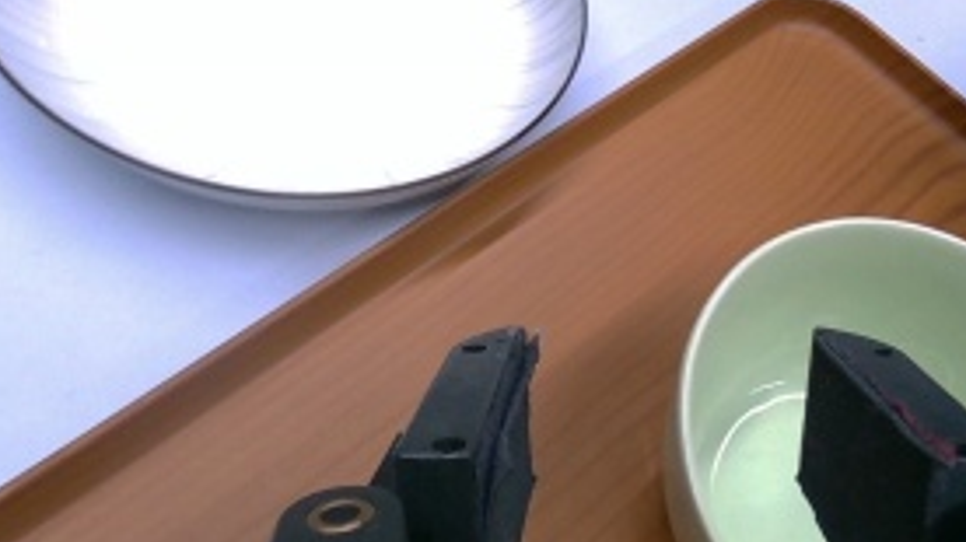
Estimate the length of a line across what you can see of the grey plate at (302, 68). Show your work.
Real size ≈ 15.7 cm
Edges: (5, 71), (572, 71)
Apparent size = 572 − 5 = 567 px
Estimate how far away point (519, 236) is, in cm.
24.4
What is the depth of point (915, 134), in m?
0.31
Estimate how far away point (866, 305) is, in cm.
21.3
